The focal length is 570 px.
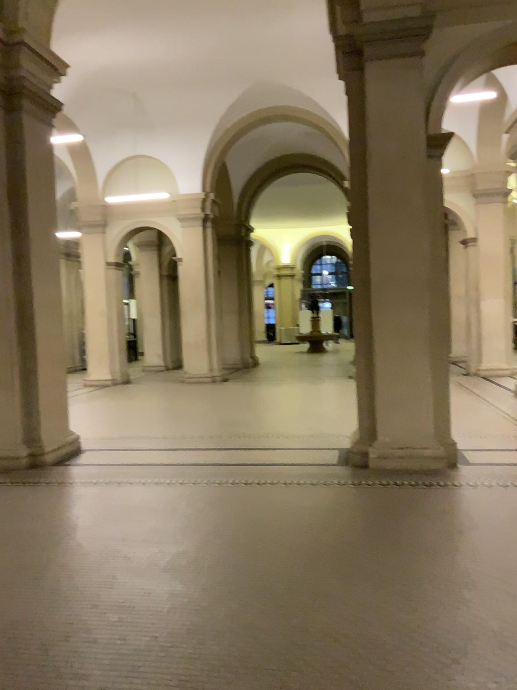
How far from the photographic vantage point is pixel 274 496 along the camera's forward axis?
15.8 ft

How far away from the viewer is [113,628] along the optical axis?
282cm

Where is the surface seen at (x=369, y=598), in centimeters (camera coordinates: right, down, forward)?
(59, 138, 303)

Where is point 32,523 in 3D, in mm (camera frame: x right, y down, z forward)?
(-1708, 1406, 4355)

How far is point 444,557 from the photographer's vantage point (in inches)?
138

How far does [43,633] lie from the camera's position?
9.19 ft

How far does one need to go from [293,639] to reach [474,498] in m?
2.49

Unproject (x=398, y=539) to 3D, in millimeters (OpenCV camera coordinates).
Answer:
(942, 1344, 3830)

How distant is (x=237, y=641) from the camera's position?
267 centimetres

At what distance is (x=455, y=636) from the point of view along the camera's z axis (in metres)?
2.65

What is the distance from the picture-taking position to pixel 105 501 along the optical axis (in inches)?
188

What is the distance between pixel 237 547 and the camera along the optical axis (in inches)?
148

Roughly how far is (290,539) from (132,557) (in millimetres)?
1051

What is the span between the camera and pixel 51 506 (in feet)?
15.4
